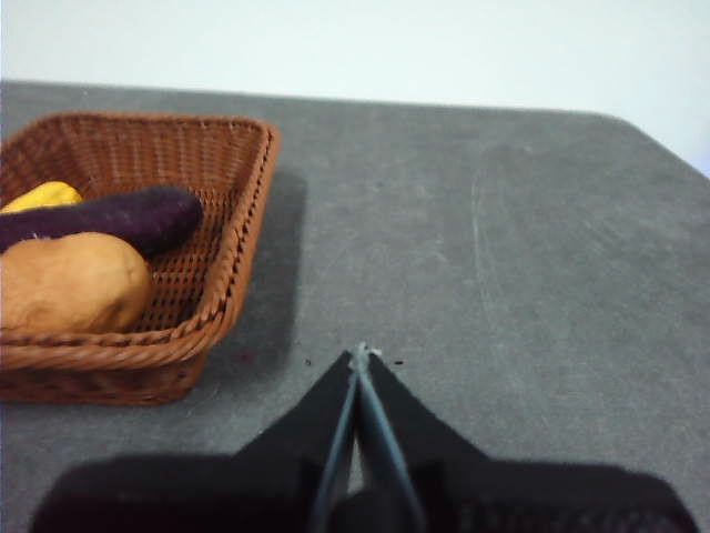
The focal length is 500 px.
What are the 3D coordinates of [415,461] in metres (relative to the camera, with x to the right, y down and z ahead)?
(0.008, 0.030, 0.077)

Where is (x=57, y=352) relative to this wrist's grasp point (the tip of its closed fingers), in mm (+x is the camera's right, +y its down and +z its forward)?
(-121, 9, 65)

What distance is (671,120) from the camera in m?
0.736

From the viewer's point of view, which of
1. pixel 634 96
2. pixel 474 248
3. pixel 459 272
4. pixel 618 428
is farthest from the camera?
pixel 634 96

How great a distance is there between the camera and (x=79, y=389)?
0.235 m

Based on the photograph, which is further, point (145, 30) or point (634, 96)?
point (634, 96)

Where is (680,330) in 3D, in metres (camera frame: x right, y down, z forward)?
(0.216, 0.045, 0.342)

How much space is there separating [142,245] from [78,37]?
0.503 metres

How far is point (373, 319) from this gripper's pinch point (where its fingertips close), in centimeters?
19.5

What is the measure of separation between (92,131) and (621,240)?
45.4 centimetres

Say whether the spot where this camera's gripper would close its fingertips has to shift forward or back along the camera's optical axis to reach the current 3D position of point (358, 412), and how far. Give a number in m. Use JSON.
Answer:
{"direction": "back", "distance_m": 0.020}

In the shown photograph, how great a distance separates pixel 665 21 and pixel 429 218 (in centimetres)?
48.2

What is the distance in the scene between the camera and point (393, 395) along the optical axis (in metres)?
0.101

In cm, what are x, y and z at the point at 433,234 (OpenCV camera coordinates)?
(5.9, -2.6, 42.4)

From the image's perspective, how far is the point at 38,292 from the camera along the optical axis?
0.224m

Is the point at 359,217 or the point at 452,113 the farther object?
the point at 452,113

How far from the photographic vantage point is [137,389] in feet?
0.782

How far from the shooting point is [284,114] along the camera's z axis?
646 millimetres

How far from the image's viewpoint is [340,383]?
10.6cm

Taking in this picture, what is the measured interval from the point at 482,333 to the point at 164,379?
192 mm

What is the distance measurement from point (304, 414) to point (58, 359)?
0.154 metres

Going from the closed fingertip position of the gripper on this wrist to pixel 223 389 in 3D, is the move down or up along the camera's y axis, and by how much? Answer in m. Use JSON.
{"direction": "down", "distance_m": 0.041}

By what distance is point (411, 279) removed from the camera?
14.49 inches

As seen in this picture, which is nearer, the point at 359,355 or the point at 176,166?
the point at 359,355

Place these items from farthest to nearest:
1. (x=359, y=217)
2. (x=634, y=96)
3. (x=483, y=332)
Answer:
(x=634, y=96) → (x=359, y=217) → (x=483, y=332)

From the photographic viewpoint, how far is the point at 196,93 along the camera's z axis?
2.259ft

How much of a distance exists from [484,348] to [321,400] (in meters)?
0.233
